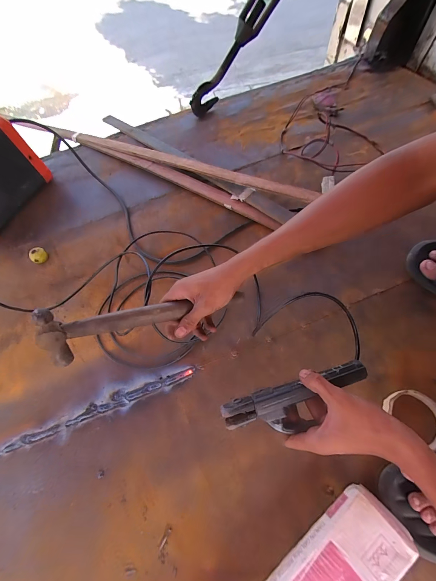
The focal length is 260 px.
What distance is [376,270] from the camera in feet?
1.685

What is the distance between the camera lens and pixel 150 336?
0.480 meters

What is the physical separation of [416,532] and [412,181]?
0.442 metres

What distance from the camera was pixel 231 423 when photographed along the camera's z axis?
312mm

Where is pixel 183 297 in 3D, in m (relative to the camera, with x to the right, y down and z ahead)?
(-0.051, 0.010, 0.376)

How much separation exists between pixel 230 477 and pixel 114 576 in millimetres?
199

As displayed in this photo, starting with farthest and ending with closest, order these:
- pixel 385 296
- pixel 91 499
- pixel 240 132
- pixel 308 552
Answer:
pixel 240 132
pixel 385 296
pixel 91 499
pixel 308 552

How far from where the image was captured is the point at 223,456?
0.400 metres

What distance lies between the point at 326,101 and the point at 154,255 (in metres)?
0.697

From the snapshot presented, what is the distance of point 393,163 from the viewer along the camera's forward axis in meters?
0.278

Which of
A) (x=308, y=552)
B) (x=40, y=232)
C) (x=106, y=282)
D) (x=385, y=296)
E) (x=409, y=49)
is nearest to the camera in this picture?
(x=308, y=552)

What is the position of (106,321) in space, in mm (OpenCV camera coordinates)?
(-150, 42, 345)

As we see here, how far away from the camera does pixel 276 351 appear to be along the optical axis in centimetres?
46.4

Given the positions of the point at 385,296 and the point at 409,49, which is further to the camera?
the point at 409,49

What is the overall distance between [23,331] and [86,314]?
0.417 feet

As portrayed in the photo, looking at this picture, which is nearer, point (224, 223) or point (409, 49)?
point (224, 223)

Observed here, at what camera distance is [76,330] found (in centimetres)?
33.7

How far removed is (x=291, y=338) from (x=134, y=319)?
0.280 m

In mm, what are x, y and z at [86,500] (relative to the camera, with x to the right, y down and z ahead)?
(-199, 320, 389)

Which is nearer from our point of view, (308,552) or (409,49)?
(308,552)

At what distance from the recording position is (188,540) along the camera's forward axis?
36.2 cm

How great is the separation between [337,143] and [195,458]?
780 millimetres

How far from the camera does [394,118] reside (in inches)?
28.07
